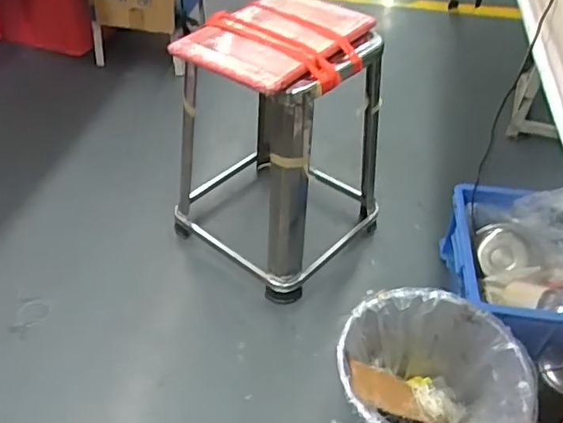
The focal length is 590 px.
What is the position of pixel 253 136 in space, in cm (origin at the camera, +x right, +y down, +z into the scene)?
(-8.5, -22.2, 175.7)

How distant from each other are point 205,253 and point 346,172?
51.7 centimetres

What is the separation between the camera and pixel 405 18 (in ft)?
8.441

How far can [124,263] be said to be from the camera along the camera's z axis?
1328 millimetres

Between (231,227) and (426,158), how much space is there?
27.80 inches

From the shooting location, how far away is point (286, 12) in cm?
116.2

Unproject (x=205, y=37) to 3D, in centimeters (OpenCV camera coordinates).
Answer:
(-13.9, -31.9, 107.5)

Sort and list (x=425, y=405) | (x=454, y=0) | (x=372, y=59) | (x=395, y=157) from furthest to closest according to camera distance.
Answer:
(x=454, y=0) > (x=395, y=157) > (x=372, y=59) > (x=425, y=405)

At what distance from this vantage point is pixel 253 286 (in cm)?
128.8

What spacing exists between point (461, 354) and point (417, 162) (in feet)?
3.124

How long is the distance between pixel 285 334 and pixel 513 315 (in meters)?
0.430

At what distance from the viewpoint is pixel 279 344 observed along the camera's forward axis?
3.758 feet

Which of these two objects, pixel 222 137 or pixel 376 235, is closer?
pixel 376 235

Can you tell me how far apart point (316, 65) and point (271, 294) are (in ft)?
1.659

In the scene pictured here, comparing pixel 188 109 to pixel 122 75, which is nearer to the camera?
pixel 188 109

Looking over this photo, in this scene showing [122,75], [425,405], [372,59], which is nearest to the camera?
[425,405]

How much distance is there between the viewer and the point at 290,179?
113.1cm

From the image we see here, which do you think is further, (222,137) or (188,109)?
(222,137)

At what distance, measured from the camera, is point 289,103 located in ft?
3.323

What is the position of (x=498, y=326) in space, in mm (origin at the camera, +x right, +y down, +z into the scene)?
(327, 173, 903)

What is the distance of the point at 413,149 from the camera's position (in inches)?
75.22

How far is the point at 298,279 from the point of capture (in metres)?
1.267

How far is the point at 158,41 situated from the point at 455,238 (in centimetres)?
117.5
